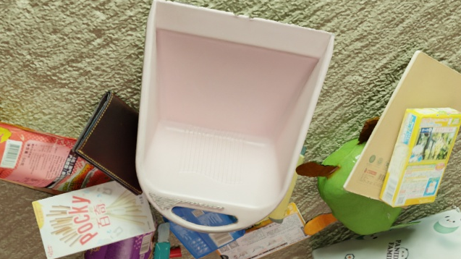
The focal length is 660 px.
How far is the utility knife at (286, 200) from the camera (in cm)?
101.1
